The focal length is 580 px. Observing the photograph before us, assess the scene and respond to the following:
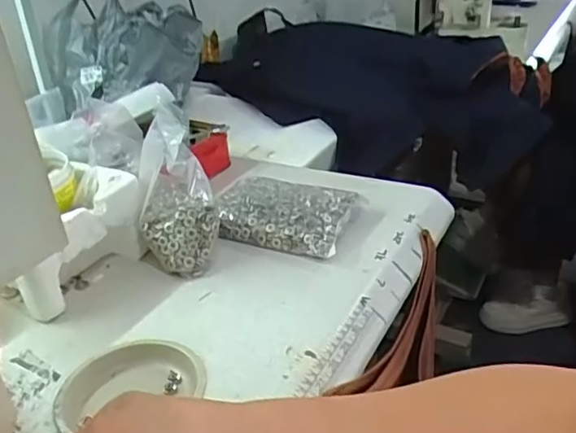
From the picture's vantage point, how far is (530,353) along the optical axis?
151.9 cm

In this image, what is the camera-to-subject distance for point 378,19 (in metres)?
1.907

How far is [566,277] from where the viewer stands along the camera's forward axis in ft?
4.398

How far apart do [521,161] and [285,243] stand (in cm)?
56.2

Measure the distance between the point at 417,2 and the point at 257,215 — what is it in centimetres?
121.2

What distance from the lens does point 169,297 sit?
0.595 m

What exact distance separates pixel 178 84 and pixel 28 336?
0.575m

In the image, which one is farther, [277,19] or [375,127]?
[277,19]

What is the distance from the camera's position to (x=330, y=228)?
64.9 centimetres

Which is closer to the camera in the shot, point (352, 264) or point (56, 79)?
point (352, 264)

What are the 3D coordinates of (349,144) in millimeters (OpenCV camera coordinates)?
(110, -129, 1035)

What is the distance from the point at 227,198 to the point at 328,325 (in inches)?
9.38

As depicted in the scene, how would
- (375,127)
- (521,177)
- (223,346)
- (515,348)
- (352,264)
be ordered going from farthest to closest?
(515,348)
(521,177)
(375,127)
(352,264)
(223,346)

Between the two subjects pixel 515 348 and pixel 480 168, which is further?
pixel 515 348

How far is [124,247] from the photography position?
2.268ft

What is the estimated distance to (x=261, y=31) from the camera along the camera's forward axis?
1.617 meters

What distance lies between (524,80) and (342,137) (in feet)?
1.104

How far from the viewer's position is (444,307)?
1591mm

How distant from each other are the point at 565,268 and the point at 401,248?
846 mm

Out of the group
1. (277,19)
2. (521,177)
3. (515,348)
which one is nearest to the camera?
(521,177)

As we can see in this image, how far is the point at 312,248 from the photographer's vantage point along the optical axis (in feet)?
2.078

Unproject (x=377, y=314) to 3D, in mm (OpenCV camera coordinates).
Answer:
(88, 97, 571)

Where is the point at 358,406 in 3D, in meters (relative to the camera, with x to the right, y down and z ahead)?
(0.038, 0.102, 0.310)
